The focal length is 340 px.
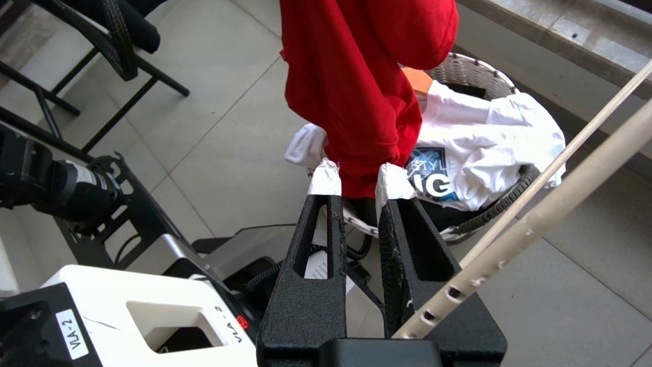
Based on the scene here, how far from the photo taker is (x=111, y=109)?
1.389 m

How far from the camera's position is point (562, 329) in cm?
70.6

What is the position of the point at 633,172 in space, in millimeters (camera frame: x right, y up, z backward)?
(658, 23, -726)

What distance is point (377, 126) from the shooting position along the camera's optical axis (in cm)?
44.0

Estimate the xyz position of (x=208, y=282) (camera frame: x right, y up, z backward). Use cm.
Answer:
(-17.6, -14.9, -52.0)

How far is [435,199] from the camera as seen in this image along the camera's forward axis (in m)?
0.533

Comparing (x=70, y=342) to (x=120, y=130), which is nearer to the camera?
(x=70, y=342)

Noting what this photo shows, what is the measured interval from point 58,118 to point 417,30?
1668 mm

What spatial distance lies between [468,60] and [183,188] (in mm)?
949

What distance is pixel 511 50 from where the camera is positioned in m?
0.719

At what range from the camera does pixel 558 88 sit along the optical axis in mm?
700

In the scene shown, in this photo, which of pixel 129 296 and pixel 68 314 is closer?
pixel 68 314

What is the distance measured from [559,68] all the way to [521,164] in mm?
321

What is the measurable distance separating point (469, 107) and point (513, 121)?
6.9cm

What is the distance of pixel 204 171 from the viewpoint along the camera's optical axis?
3.768ft

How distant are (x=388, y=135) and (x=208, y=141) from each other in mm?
866

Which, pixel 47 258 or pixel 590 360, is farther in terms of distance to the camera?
pixel 47 258

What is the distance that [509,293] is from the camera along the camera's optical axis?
757mm

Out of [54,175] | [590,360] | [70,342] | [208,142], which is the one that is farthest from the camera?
[208,142]

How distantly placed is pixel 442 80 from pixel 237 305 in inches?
21.43

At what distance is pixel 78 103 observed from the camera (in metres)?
1.454

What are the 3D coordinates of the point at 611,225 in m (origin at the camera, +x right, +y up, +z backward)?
(0.608, -0.089, -0.723)

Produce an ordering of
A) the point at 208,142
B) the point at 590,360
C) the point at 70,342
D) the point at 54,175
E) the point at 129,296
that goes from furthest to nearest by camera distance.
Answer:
the point at 208,142
the point at 590,360
the point at 54,175
the point at 129,296
the point at 70,342
